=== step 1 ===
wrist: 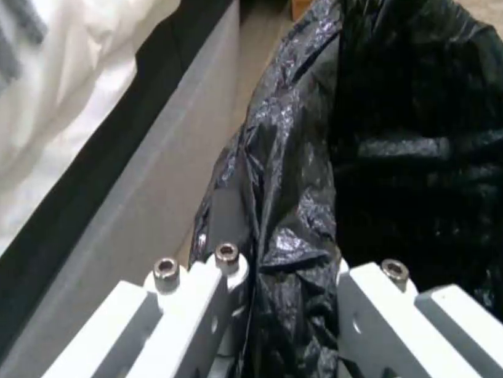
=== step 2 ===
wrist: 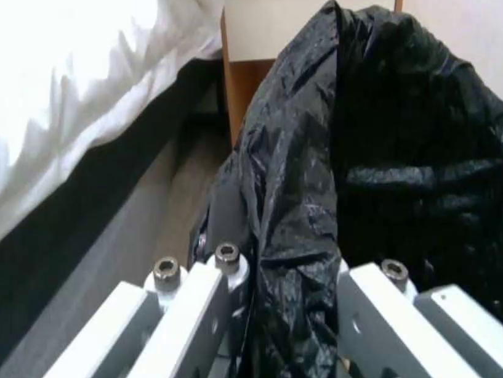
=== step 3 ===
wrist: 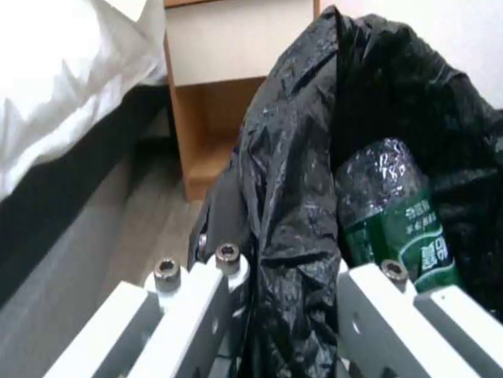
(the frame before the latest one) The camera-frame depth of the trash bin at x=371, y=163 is 20.1 centimeters.
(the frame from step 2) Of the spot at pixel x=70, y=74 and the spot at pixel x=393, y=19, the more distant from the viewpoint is the spot at pixel x=70, y=74.
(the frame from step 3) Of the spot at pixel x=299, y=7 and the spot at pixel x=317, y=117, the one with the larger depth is the spot at pixel x=299, y=7.
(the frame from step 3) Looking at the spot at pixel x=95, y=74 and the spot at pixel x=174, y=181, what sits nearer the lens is the spot at pixel x=95, y=74.
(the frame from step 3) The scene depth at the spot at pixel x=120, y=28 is 54.4 centimeters.
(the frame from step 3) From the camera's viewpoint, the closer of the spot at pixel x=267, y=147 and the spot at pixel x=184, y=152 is the spot at pixel x=267, y=147.
